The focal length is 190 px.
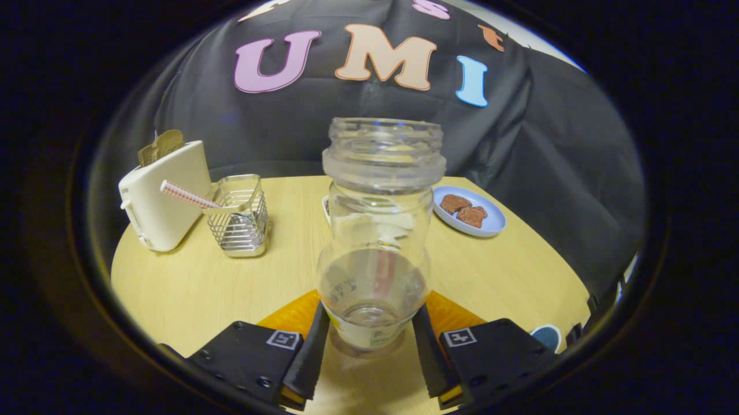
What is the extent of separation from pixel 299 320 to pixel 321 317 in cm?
1.4

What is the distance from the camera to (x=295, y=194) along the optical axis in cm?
38.2

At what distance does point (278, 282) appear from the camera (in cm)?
19.9

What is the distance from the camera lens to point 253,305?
0.522 ft

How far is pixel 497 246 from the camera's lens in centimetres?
32.3

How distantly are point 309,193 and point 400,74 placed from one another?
0.553m

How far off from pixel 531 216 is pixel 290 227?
1.034 m

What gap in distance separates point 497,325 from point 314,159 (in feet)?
2.102

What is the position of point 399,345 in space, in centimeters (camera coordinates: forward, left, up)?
(14.8, -2.6, -15.4)

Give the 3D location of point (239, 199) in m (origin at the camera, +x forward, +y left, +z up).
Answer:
(0.237, 0.207, 0.028)

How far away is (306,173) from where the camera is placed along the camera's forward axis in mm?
600

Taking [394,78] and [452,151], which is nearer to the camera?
[394,78]

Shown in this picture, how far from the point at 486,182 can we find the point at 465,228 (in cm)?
63.4

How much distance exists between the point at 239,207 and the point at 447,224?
36.0 centimetres

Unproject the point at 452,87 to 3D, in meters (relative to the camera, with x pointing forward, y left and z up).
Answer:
(0.522, -0.304, 0.566)

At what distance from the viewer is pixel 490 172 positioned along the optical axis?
775 mm

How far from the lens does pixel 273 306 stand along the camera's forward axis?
167mm

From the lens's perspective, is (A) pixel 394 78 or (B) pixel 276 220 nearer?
(B) pixel 276 220

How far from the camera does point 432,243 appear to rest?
0.313 m

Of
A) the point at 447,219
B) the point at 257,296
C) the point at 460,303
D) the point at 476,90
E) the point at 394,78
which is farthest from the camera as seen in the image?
the point at 476,90

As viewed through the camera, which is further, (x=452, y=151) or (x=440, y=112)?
(x=452, y=151)

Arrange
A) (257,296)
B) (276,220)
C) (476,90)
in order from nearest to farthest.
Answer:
1. (257,296)
2. (276,220)
3. (476,90)

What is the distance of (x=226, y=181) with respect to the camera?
21.4 cm
